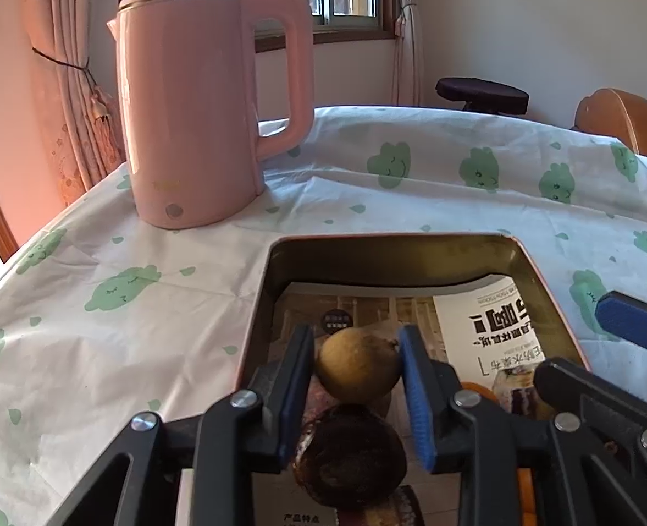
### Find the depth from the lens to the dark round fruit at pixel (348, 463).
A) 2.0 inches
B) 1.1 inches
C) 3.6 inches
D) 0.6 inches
C) 3.6 inches

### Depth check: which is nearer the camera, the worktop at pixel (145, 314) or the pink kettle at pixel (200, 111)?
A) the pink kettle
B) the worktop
B) the worktop

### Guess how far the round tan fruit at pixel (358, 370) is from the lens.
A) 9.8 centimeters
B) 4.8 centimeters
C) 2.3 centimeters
A) 9.8 centimeters

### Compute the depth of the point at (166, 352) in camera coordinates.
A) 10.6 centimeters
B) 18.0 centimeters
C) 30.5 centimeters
B) 18.0 centimeters

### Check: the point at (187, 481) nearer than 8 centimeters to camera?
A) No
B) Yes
A) No

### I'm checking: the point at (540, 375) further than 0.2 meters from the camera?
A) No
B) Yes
A) No

